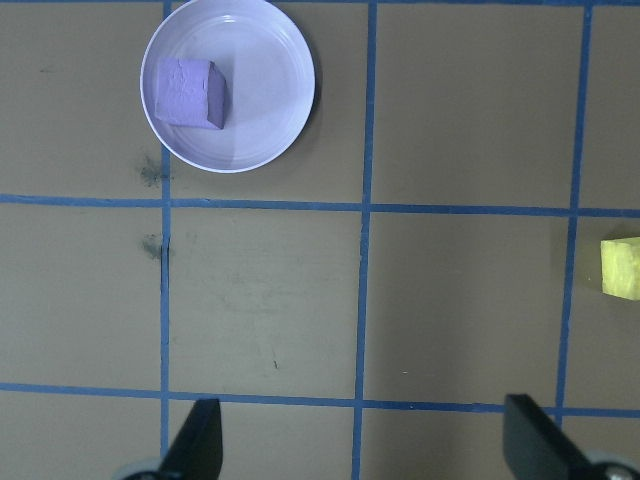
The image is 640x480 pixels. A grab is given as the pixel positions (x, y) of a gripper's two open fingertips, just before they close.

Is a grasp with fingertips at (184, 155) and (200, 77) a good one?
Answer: No

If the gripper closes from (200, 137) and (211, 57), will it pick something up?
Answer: Yes

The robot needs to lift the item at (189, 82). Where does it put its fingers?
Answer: [[154, 90], [233, 98]]

